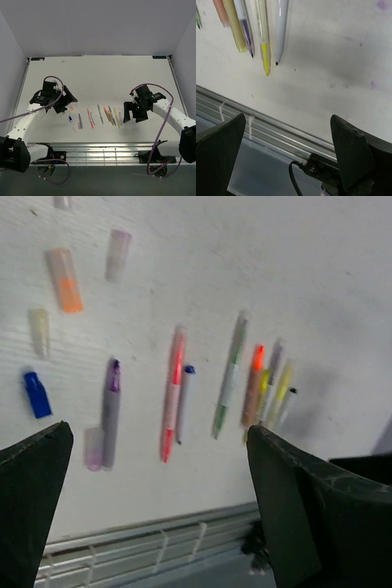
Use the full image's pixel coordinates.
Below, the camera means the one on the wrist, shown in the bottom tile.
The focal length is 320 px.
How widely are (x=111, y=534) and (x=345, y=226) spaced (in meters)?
0.419

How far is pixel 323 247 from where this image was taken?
34.9 cm

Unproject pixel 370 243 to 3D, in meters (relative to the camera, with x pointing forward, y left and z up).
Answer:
(0.396, -0.206, 0.176)

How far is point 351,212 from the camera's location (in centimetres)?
35.1

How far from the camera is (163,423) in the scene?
1.041 ft

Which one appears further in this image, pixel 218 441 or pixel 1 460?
pixel 218 441

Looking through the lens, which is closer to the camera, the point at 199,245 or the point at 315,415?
the point at 199,245

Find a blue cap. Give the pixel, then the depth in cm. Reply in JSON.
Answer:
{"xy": [38, 394], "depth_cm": 21.6}

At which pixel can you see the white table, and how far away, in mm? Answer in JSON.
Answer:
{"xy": [339, 269], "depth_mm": 381}

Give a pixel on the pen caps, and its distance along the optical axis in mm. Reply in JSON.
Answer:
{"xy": [38, 331], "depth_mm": 209}

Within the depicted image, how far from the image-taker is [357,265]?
40.0cm

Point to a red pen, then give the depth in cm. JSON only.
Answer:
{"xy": [174, 392], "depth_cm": 29.9}

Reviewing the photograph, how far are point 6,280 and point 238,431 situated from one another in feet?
0.966

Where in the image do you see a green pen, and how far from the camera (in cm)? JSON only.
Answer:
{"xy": [230, 375], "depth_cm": 33.8}

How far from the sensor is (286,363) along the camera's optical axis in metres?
0.399

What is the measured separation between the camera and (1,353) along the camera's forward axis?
0.655 feet

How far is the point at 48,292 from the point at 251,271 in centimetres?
18.4

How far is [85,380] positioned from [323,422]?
1.357 ft

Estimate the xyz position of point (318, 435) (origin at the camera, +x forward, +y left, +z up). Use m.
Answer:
(0.542, -0.199, -0.072)

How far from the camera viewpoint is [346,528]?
0.067 meters

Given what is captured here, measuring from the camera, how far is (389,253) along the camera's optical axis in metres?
0.431

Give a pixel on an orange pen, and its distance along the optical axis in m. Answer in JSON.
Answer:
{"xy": [252, 384], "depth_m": 0.366}
